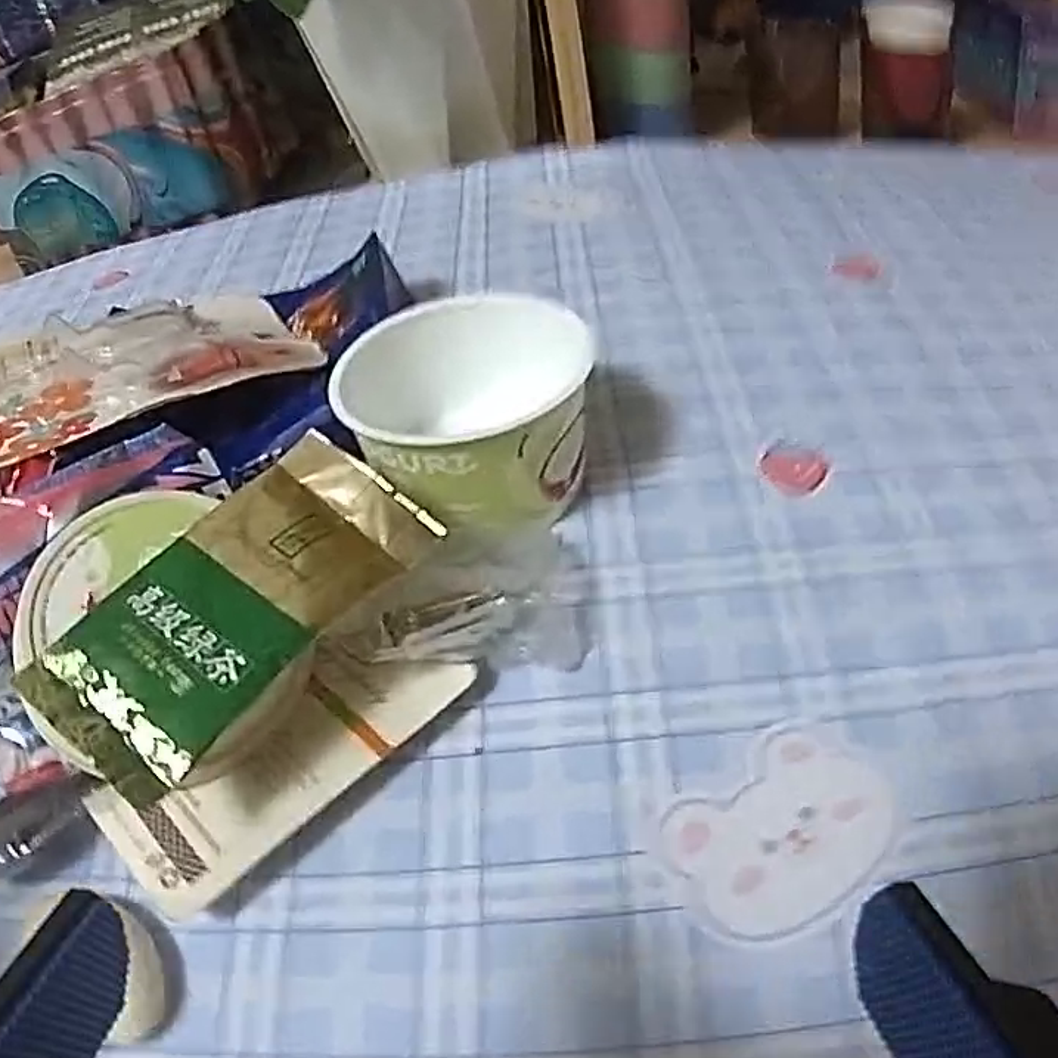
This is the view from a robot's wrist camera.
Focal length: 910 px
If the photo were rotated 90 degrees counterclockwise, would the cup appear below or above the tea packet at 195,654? above
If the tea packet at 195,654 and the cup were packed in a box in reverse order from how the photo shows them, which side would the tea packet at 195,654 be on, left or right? right
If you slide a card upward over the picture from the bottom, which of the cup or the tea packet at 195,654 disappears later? the cup
